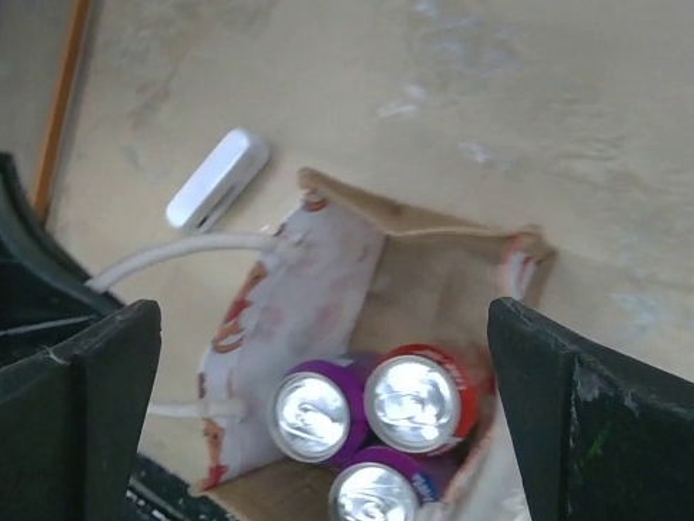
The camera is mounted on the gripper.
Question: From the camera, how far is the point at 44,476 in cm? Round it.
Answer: 9 cm

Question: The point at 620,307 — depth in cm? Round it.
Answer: 39 cm

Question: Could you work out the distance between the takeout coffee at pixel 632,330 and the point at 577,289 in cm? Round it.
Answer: Not in this picture

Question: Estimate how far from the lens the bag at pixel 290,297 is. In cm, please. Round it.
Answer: 37 cm

